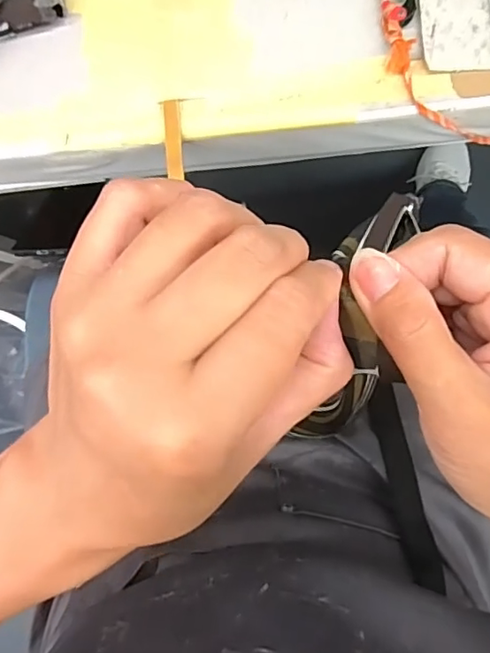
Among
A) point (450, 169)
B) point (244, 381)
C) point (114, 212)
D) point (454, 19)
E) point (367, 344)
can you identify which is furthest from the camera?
point (450, 169)

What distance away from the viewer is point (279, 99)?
1.047 ft

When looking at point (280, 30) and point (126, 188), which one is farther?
point (280, 30)

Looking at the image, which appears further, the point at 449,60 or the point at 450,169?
the point at 450,169

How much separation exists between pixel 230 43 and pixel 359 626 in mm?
321

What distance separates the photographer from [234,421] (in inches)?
5.37

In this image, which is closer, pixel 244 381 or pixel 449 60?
pixel 244 381

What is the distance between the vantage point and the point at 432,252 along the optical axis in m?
0.170

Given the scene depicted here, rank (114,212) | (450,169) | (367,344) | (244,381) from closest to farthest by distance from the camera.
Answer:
(244,381)
(114,212)
(367,344)
(450,169)

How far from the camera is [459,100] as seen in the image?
1.009ft

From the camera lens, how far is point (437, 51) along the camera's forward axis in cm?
30.4

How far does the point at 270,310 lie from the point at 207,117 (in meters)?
0.221

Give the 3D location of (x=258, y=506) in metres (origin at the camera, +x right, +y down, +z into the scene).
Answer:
(0.011, 0.130, 0.416)

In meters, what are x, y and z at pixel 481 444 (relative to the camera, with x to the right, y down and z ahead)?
(0.069, 0.034, 0.160)

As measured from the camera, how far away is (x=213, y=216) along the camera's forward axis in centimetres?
15.1

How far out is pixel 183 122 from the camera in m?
0.323

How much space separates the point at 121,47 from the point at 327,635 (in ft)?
1.096

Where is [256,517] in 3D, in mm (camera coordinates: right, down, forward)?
(10, 136, 409)

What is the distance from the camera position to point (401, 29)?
0.303 metres

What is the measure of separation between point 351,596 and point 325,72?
0.936 feet

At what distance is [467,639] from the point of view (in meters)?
0.254

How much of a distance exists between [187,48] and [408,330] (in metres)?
0.250

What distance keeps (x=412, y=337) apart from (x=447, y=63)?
8.84 inches
